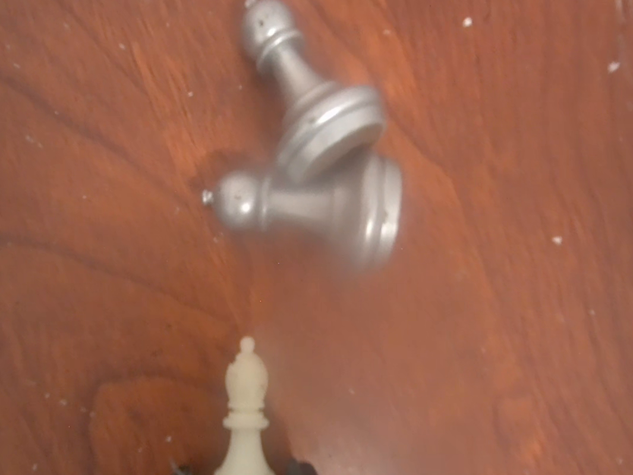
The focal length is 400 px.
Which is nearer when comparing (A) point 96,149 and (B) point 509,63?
(A) point 96,149

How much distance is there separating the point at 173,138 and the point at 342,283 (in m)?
0.055

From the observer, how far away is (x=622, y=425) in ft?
0.408

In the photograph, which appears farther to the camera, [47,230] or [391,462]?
[391,462]

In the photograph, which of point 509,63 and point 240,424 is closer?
point 240,424

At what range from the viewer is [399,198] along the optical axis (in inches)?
3.89

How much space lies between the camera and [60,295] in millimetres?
88

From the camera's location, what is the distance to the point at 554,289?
120 mm

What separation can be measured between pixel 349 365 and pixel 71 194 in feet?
0.265

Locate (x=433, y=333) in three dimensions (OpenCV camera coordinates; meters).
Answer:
(0.030, 0.024, 0.111)

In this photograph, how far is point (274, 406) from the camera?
0.329 ft

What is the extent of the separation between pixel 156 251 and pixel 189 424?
41 millimetres

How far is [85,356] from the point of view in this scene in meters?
0.089

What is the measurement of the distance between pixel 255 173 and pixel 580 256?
9.1cm

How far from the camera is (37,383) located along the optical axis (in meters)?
0.086

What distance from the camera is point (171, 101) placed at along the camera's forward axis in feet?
0.313

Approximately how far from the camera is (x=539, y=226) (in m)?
0.120

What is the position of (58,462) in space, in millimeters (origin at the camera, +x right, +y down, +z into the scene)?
(-63, 51, 87)

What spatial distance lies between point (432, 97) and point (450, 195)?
0.025m

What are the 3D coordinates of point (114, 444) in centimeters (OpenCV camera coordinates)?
(-5.0, 4.8, 9.0)

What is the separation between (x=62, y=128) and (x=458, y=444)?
0.416ft
